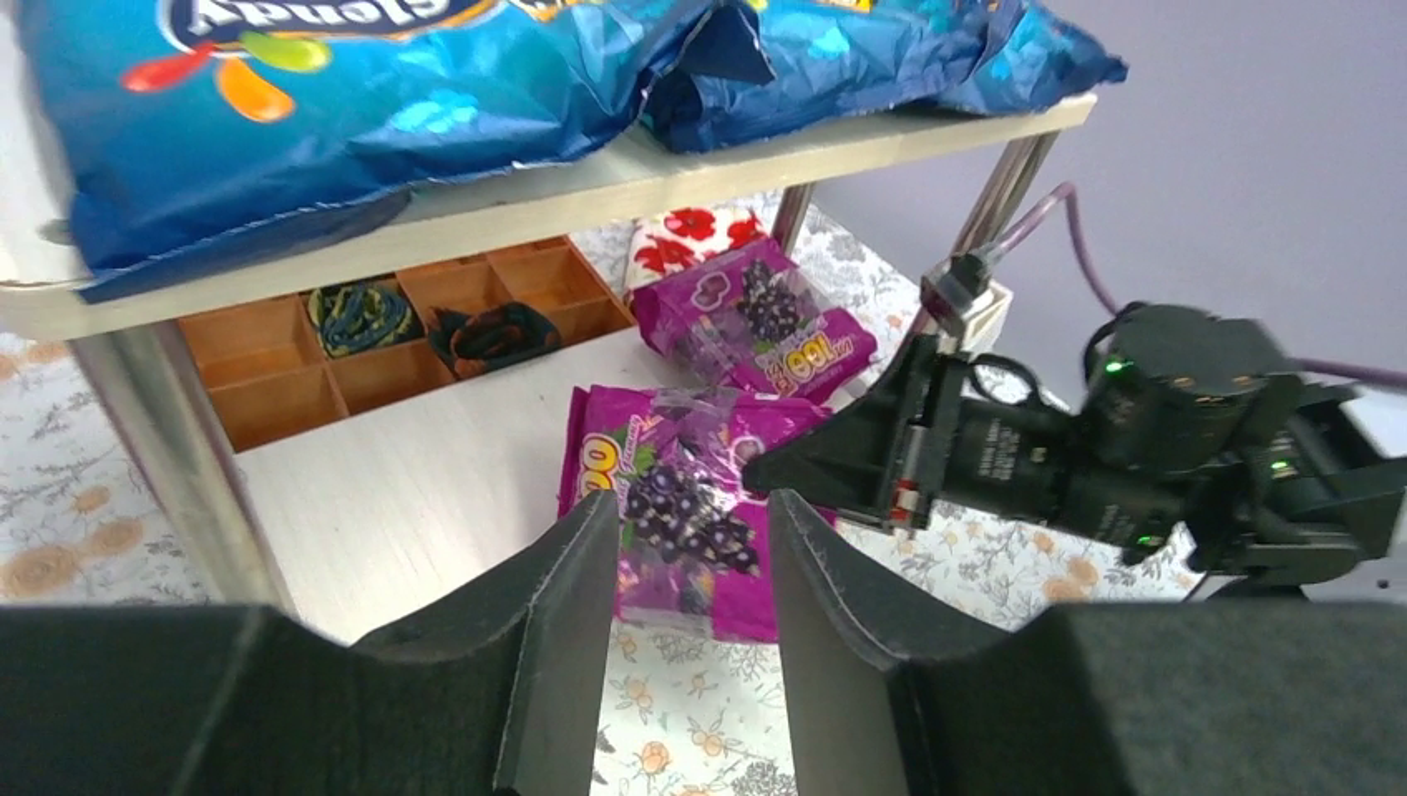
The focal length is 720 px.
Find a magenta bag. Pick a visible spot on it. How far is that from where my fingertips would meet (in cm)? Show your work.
Where the fingertips would meet: at (696, 496), depth ≈ 14.9 cm
Magenta bag: at (661, 443), depth ≈ 39.4 cm
Forward = object depth - fingertip depth = 39.4 - 14.9 = 24.5 cm
Right of the fingertips ≈ -2.3 cm
Down from the fingertips ≈ 0.2 cm
Straight-line distance = sqrt(forward^2 + right^2 + down^2) = sqrt(24.5^2 + (-2.3)^2 + 0.2^2) = 24.6 cm
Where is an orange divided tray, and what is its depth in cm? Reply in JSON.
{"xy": [286, 390], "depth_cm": 53.2}
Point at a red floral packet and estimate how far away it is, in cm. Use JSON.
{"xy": [686, 236], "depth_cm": 80.4}
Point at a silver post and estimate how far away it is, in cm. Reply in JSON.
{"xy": [133, 360], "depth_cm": 18.5}
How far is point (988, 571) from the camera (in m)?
0.599
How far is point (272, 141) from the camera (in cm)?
15.8
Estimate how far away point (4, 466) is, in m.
0.481
